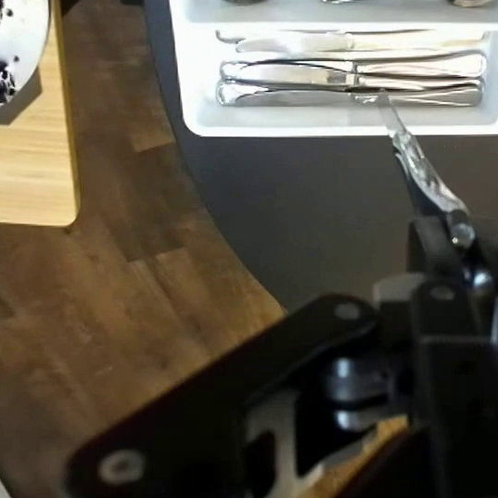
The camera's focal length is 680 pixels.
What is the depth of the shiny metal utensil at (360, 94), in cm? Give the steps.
Physical size ≈ 23.9 cm
Opposite edges: (217, 95), (481, 94)
Apparent size = √((481 − 217)² + (95 − 94)²) = 264 px
Distance = focal length × physical size ÷ apparent size = 680 × 23.9 ÷ 264 = 61.6 cm
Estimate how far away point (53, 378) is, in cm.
188.4
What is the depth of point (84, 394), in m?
1.923
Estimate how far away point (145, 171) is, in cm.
154.9
